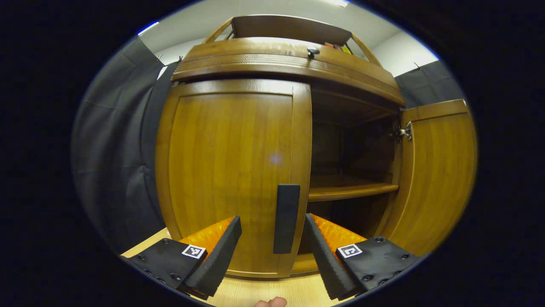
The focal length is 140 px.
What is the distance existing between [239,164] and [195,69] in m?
0.230

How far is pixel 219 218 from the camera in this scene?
19.3cm

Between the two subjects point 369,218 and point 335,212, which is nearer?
point 369,218

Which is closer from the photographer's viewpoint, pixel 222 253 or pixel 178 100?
pixel 222 253

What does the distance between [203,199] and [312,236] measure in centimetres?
17.1

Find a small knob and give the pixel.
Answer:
(312, 51)

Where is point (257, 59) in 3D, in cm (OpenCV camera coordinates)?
(-2.6, -20.2, 19.3)

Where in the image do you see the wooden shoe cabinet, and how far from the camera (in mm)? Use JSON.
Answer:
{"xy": [281, 63], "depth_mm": 197}

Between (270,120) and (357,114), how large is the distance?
0.311m

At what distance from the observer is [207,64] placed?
18.5cm

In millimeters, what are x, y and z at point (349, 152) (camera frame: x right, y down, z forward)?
(344, -14, 530)

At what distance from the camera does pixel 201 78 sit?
0.197 metres

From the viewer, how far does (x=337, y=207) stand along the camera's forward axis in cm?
55.8

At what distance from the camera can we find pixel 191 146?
188 millimetres

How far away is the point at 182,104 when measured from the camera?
7.31 inches

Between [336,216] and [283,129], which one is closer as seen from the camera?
[283,129]

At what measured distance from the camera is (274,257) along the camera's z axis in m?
0.199

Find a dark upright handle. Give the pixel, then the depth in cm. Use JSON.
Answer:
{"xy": [285, 217], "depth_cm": 18.4}

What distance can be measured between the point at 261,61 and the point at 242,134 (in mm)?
163

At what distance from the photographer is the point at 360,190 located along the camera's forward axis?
0.798 ft
